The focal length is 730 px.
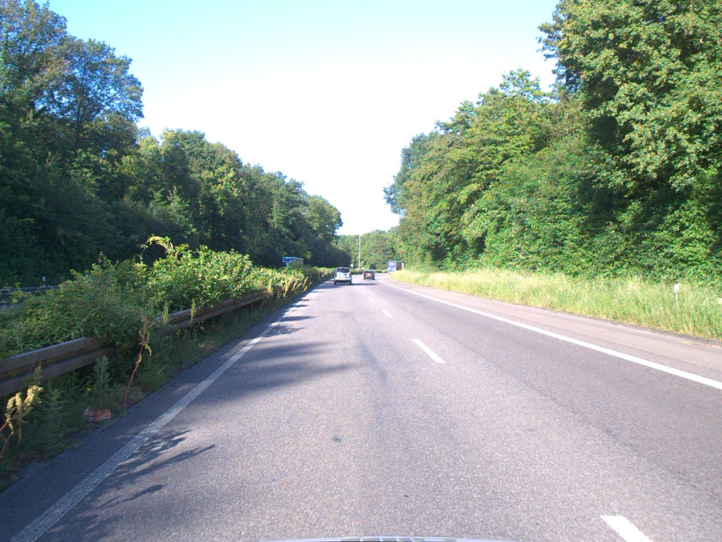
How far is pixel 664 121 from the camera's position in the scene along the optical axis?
22492 millimetres

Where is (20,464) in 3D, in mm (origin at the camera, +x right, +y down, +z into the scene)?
(-2656, 1437, 5682)

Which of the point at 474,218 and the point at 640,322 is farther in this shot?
the point at 474,218

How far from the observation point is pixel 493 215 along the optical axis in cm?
5520

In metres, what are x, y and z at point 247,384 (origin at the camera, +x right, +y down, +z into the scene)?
(-1.53, 1.44, 9.76)

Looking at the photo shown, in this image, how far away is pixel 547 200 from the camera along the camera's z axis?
1569 inches

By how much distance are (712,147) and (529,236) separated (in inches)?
823

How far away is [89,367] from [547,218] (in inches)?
1333

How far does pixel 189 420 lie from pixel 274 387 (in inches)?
89.5

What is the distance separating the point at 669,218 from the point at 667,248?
5.72ft

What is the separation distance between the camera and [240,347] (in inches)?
567

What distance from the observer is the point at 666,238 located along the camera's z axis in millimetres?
27180

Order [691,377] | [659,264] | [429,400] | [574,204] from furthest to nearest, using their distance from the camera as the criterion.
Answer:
[574,204], [659,264], [691,377], [429,400]

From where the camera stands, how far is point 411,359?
12.7 meters

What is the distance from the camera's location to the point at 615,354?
13749 millimetres

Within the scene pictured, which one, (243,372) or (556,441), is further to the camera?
(243,372)

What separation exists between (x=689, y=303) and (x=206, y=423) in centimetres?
1507

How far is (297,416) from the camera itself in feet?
25.1

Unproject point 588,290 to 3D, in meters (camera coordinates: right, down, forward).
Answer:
(8.18, 0.66, 26.17)

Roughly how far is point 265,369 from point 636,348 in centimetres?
797

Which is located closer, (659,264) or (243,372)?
(243,372)

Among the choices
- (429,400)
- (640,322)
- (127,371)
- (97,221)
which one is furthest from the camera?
(97,221)

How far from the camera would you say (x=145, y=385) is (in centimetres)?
918
